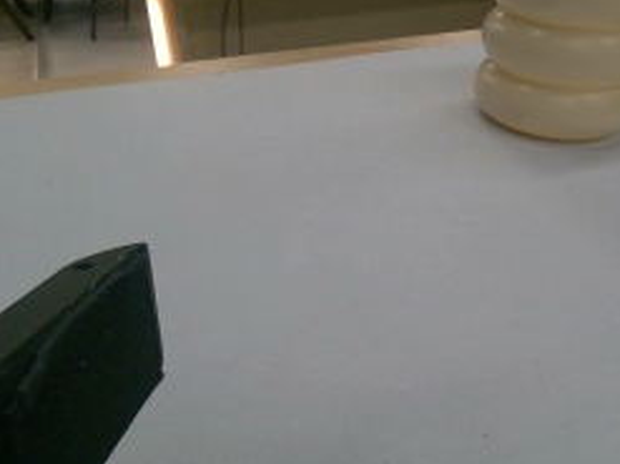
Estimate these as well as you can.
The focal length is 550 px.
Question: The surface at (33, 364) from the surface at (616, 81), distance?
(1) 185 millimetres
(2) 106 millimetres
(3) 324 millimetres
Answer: (3)

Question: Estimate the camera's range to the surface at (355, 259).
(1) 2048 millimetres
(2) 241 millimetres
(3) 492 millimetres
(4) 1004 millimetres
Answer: (2)

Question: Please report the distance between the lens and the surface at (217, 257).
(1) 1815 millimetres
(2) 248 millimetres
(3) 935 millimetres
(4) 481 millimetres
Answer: (2)

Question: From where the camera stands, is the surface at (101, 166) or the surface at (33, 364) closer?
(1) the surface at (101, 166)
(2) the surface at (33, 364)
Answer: (2)

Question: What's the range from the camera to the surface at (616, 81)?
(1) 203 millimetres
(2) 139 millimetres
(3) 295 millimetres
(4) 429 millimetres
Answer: (3)

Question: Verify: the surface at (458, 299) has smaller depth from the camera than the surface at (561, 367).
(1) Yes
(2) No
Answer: (2)

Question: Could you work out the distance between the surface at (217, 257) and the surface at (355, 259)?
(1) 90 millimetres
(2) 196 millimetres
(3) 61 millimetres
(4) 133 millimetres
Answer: (3)

